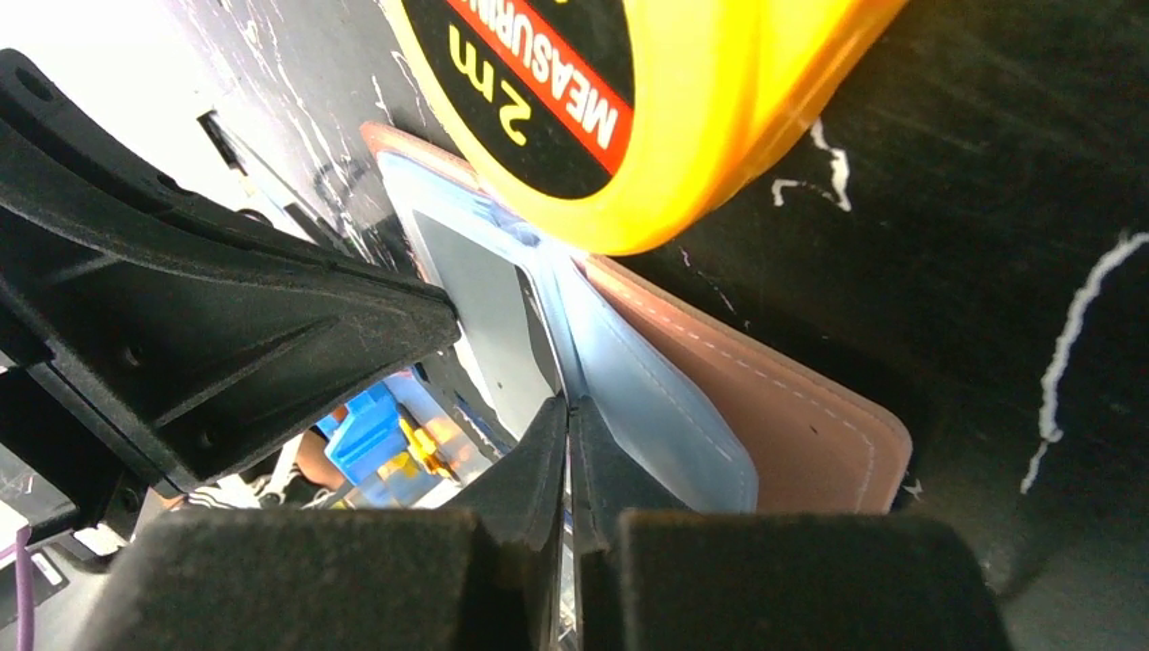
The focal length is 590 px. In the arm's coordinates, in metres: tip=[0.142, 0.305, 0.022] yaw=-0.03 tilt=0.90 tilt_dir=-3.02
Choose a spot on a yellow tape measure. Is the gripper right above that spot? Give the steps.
Yellow tape measure: pixel (619, 105)
Where the gripper would land: (600, 382)
Error right in the image ≈ 0.020 m
Error up in the image ≈ 0.104 m
Image right, in the arm's axes = (cos(yaw), sin(yaw)) = (cos(-0.03), sin(-0.03)) = (1.000, -0.030)
Image up, in the arm's axes = (-sin(yaw), cos(yaw)) = (0.030, 1.000)
Move = error right × image right + error up × image up = 0.020 × (1.000, -0.030) + 0.104 × (0.030, 1.000) = (0.023, 0.103) m
Target = tip + move = (0.142, 0.305) + (0.023, 0.103) = (0.165, 0.408) m
Length of the move = √(0.023² + 0.103²) = 0.106 m
Lined up (within 0.02 m)? 0.106 ≥ 0.02, so no
